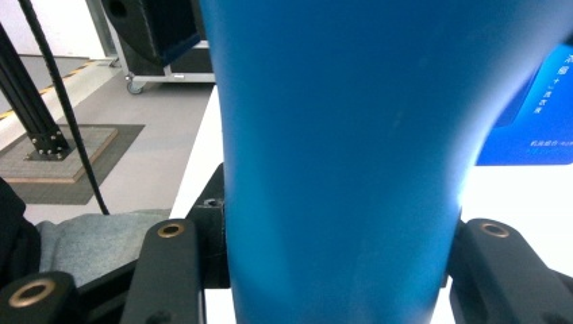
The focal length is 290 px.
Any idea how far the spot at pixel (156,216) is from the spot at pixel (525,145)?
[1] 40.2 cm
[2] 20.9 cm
1
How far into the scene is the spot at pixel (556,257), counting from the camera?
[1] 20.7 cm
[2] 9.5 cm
1
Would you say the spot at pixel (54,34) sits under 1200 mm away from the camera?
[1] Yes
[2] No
2
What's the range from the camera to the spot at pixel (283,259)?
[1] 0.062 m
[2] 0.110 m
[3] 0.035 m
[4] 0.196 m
1
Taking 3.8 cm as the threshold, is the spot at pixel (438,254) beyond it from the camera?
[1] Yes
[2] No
1
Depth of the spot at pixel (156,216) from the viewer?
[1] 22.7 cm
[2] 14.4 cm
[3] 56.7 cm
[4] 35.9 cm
4
